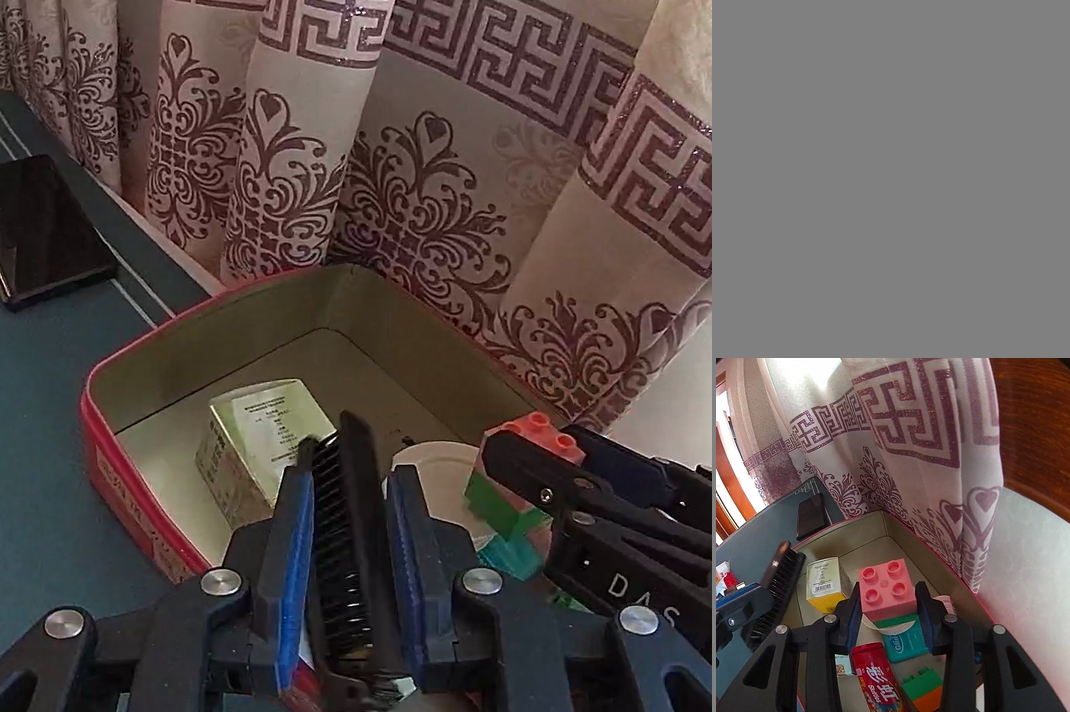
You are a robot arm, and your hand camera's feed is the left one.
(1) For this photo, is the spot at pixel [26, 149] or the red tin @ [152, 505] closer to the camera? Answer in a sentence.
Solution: Looking at the spot at pixel [26, 149] and the red tin @ [152, 505], the camera sits closer to the red tin @ [152, 505].
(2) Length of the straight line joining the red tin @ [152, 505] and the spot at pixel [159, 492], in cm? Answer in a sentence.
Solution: The spot at pixel [159, 492] lies at a distance from the red tin @ [152, 505] of about 6.5 cm.
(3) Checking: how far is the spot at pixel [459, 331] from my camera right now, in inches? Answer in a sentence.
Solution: The camera sees the spot at pixel [459, 331] at a depth of 10.8 in.
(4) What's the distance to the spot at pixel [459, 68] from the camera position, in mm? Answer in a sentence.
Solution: Relative to the camera, the spot at pixel [459, 68] sits at a depth of 198 mm.
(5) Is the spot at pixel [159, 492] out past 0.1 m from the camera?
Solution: Yes
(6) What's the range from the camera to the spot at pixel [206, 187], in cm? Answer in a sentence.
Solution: In this image, the depth of the spot at pixel [206, 187] is roughly 30.1 cm.
